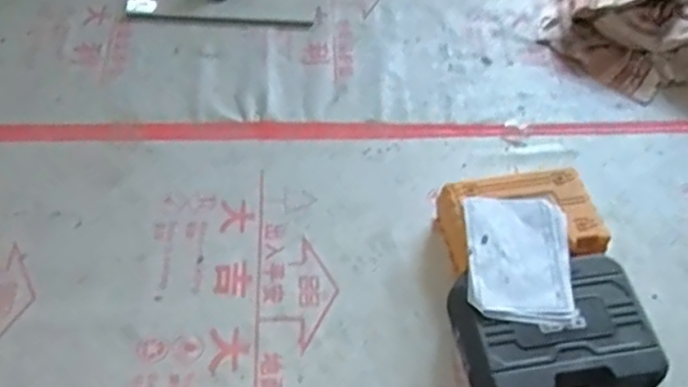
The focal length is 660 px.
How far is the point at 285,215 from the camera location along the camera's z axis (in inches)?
65.77

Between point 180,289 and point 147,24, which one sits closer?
point 180,289

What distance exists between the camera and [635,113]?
76.95 inches

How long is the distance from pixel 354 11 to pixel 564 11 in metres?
0.68

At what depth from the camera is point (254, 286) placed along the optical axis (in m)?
1.56

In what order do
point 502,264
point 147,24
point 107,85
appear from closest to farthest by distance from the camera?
point 502,264 < point 107,85 < point 147,24

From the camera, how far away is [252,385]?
1395mm

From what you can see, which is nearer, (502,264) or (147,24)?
(502,264)

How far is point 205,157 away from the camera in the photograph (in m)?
1.79

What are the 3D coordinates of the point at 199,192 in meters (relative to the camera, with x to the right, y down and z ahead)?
(-0.377, -0.003, 1.716)

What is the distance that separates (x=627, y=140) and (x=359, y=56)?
2.723ft

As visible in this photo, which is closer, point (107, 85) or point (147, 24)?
point (107, 85)

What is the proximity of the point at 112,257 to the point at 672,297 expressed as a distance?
4.443ft

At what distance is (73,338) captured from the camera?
1.45 meters

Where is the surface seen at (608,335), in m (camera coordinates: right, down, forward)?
(0.547, 0.294, 1.344)

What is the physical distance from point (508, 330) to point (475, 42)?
1.10 m

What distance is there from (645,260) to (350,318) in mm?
759

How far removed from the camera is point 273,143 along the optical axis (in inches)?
71.87

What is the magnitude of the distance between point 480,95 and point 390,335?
841 millimetres

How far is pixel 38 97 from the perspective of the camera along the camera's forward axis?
1.99 metres

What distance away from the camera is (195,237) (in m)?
1.65

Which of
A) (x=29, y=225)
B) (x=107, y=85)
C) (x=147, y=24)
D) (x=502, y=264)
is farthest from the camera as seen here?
(x=147, y=24)

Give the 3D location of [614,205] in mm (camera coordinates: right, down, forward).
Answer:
(708, 31, 1713)
